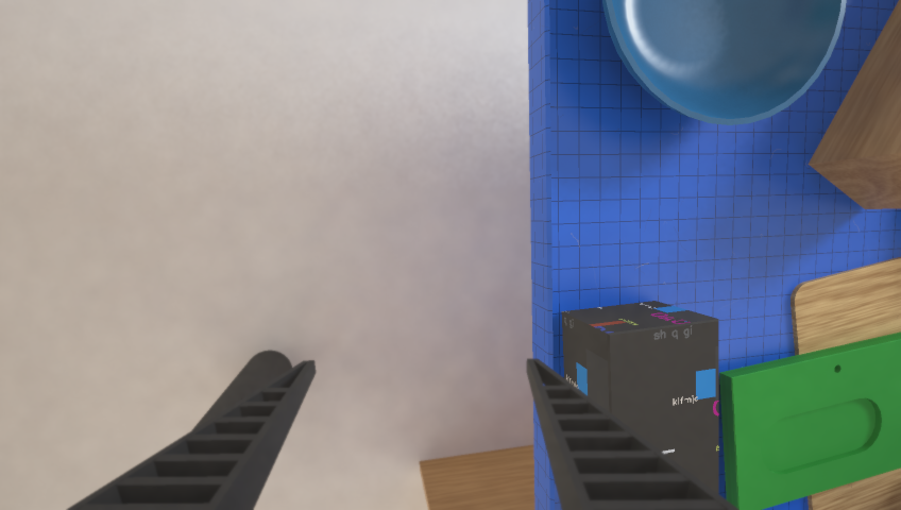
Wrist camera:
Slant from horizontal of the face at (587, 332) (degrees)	90 degrees
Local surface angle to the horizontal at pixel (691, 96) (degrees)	38 degrees
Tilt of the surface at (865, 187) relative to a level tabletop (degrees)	90 degrees
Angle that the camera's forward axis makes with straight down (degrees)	12 degrees
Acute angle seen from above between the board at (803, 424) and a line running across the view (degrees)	7 degrees
